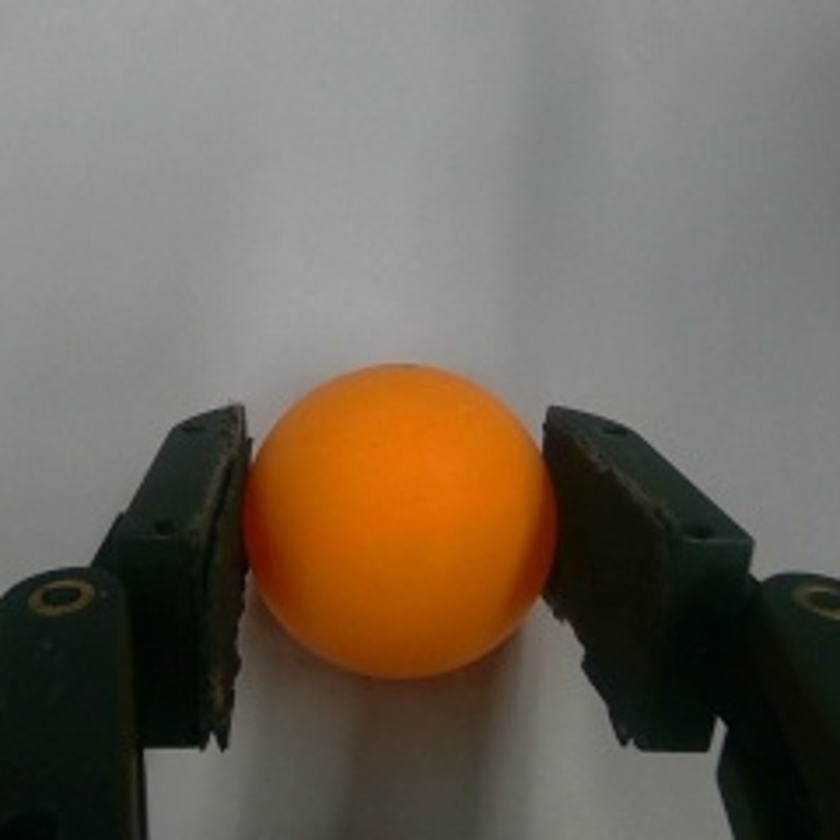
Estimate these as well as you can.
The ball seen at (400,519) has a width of 34 mm.
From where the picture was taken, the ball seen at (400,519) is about 73 mm away.
